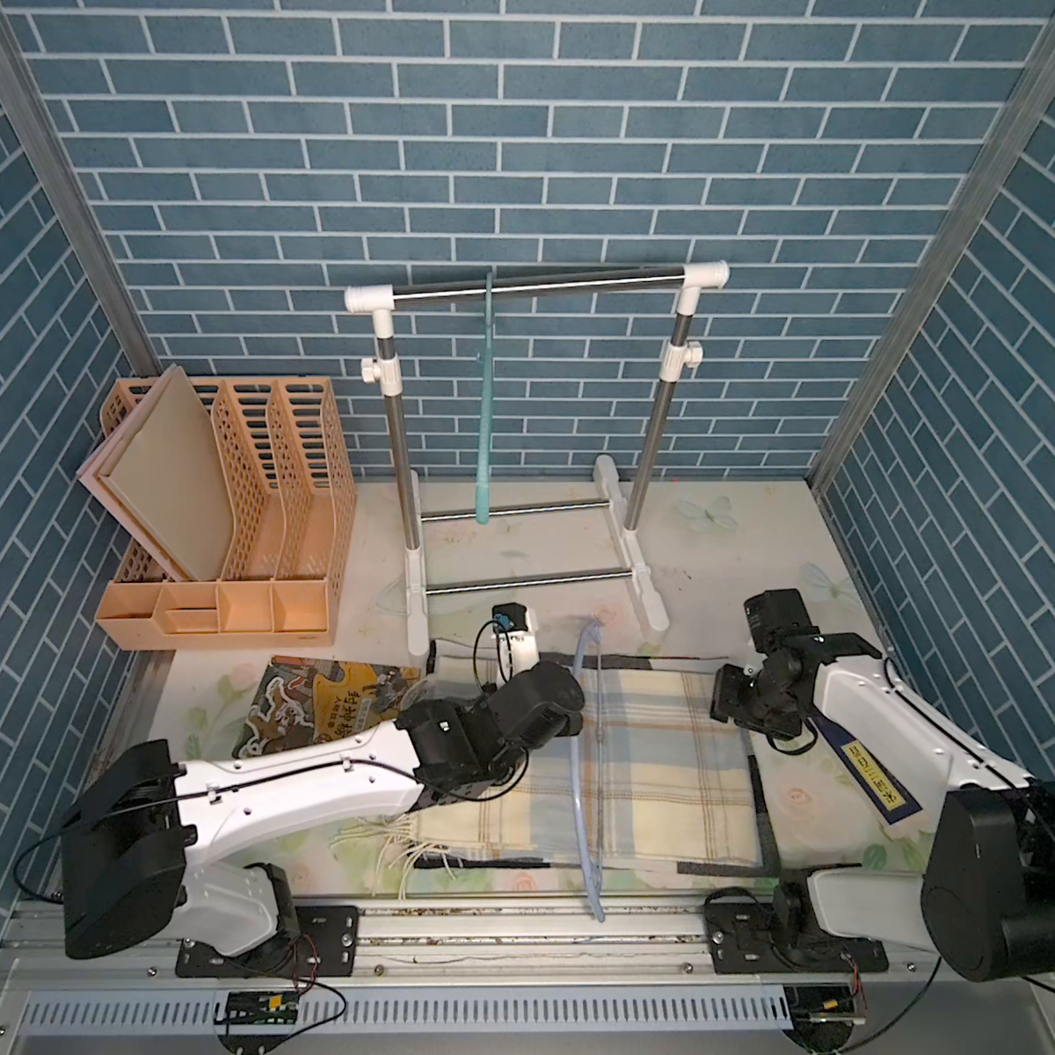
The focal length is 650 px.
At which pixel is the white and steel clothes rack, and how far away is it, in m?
(456, 548), 1.139 m
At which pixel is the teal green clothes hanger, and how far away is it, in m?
(483, 501), 0.743 m
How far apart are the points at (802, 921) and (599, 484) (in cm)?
74.5
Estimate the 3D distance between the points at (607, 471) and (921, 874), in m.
0.825
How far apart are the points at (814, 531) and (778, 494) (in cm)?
9.4
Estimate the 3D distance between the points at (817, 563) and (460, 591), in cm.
62.1
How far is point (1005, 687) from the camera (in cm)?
83.1
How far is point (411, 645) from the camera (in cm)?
96.4
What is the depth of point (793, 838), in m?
0.833
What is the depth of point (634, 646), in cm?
100.7
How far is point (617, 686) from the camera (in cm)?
93.8
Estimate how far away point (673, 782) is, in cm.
84.9
